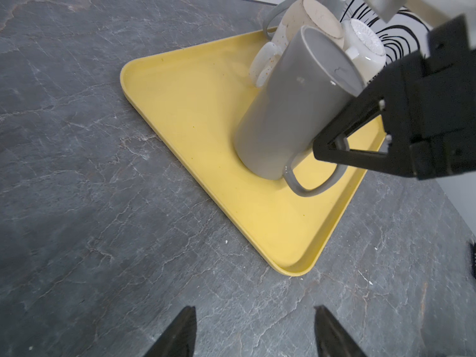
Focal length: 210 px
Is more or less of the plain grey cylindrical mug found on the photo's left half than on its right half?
Less.
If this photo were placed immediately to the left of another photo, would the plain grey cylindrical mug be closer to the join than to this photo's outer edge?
Yes.
